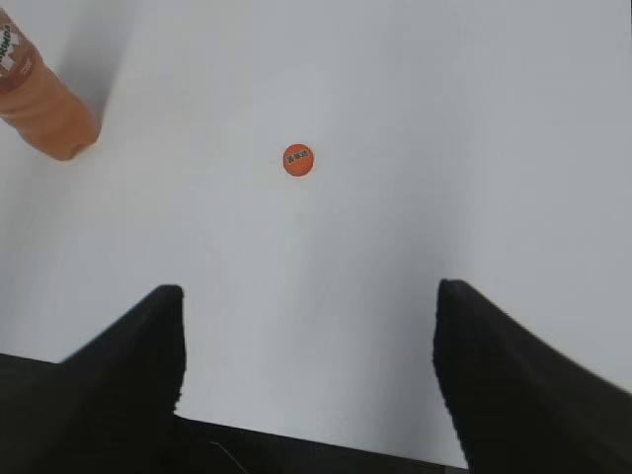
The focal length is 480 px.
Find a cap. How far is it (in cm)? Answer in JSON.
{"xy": [297, 159], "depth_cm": 45.8}
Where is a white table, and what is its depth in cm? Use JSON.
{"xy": [444, 148], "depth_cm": 47.6}
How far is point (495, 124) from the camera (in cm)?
48.3
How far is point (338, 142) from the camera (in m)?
0.476
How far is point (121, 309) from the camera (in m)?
0.427
